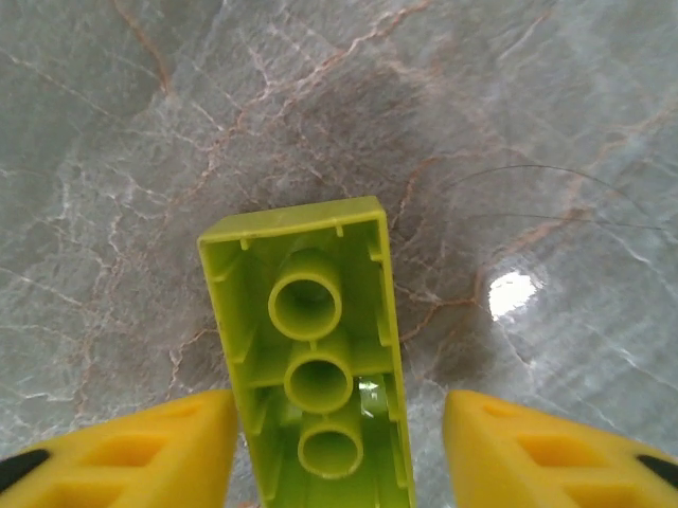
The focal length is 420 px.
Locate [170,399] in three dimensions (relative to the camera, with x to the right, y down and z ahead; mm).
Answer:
(-42, 37, 106)

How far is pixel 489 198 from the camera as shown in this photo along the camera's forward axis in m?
0.090

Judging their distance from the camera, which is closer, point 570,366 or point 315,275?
point 315,275

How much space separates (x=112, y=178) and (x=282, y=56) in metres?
0.045

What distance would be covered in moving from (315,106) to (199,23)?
27 millimetres

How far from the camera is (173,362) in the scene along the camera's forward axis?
0.103m

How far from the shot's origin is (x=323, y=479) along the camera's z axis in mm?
93

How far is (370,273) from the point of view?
3.54 inches

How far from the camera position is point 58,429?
4.28 inches

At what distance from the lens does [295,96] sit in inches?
3.35

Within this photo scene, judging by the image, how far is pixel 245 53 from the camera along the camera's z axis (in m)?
0.083

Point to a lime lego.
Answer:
(313, 360)

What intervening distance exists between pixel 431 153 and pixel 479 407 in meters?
0.052

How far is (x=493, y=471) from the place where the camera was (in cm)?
6.7

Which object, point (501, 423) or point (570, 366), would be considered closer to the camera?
point (501, 423)

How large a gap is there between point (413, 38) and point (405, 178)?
2.7 cm

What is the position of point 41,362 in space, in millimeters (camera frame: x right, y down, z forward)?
(-73, 27, 103)
